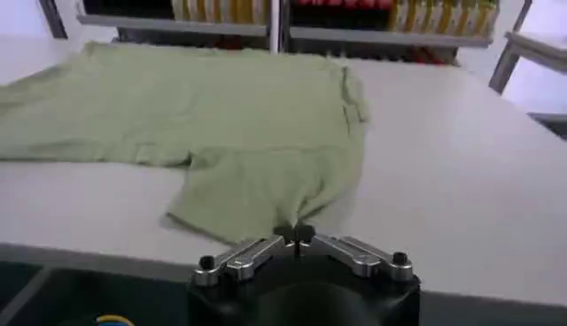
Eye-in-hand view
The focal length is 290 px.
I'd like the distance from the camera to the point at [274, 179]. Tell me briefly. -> Approximately 34.1 cm.
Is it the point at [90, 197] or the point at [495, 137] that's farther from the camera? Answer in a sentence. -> The point at [495, 137], it's more distant.
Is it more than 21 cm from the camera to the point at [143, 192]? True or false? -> true
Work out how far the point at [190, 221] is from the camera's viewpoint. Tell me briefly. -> Estimated at 28.2 cm.
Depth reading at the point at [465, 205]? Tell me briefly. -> 33.4 cm or so.
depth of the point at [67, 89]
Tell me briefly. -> Depth: 57.1 cm.
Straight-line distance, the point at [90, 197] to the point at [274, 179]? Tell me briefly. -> 19.9 cm
